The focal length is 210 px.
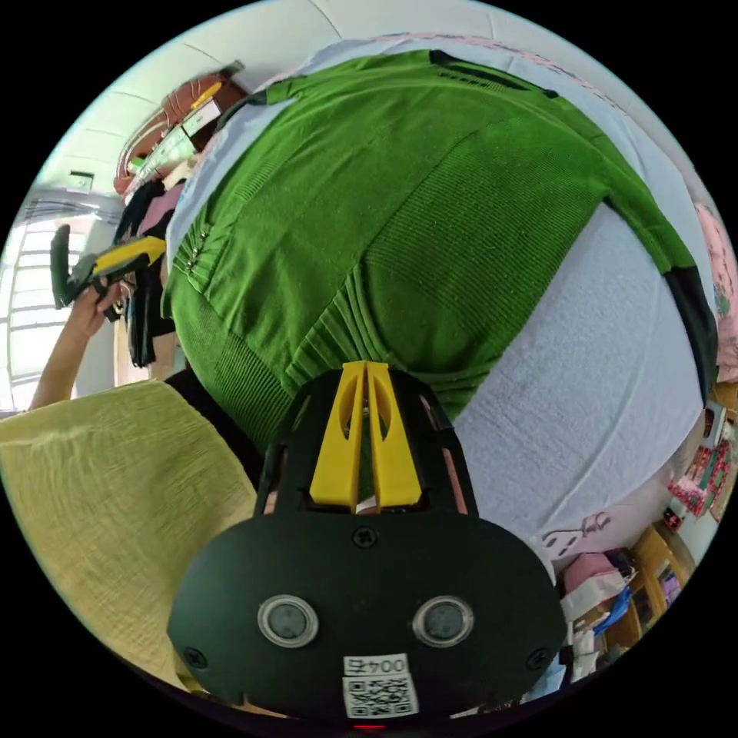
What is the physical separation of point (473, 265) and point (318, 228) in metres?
0.154

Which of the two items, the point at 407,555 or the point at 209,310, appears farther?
the point at 209,310

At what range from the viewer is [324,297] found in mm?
191

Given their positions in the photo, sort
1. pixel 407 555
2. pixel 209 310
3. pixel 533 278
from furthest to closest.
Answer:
1. pixel 209 310
2. pixel 533 278
3. pixel 407 555

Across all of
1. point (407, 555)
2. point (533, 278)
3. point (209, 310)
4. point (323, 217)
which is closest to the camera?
point (407, 555)

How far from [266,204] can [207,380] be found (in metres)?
0.251

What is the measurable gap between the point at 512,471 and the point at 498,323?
0.138 m

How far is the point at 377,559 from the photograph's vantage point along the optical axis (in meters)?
0.039

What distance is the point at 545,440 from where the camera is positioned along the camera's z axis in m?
0.152

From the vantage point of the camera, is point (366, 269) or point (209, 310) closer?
point (366, 269)

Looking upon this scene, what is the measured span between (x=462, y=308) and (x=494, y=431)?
0.110 metres

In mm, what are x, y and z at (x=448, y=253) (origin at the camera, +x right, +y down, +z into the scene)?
(67, -100, 157)

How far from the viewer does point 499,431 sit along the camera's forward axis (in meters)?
0.164

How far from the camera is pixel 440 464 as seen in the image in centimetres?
6.7

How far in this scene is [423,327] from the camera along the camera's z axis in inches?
6.61

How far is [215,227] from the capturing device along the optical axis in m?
0.229

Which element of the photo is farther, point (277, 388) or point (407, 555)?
point (277, 388)

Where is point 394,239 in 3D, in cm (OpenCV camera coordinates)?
(2.3, -11.7, 16.8)

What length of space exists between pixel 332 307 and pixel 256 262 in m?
0.121

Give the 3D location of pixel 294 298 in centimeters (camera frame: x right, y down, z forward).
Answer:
(-7.5, -7.4, 20.0)

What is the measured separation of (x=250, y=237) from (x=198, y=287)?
11.9 cm

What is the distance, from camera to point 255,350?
0.727 feet

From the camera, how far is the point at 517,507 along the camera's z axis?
0.162 m
